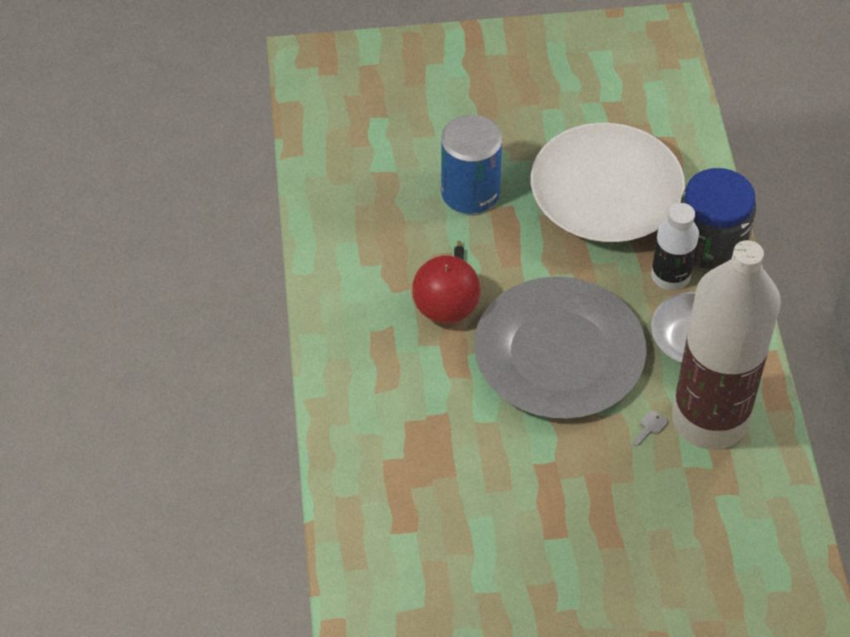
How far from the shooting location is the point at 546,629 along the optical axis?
189.9cm

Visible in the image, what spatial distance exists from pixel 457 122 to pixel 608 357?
13.40 inches

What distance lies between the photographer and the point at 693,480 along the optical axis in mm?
2003

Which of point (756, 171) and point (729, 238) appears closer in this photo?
point (729, 238)

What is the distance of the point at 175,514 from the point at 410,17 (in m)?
1.19

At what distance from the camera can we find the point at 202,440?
9.834 feet

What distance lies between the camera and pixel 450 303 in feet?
6.81

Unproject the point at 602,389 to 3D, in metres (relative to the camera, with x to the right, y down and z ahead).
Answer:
(0.204, 0.082, 2.061)

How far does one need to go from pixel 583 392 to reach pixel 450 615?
1.046 feet

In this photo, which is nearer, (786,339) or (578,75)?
(578,75)

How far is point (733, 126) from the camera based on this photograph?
11.130 ft

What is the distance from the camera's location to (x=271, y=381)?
306.6cm

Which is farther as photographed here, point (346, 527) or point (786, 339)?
point (786, 339)

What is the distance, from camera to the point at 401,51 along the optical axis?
2.39m

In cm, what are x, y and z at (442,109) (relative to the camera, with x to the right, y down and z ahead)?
(2.3, -27.3, 232.6)

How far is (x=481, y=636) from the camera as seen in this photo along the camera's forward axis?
1895 mm

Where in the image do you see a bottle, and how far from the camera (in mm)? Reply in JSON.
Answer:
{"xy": [725, 350], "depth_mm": 1866}

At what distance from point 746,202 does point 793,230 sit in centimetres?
117.4
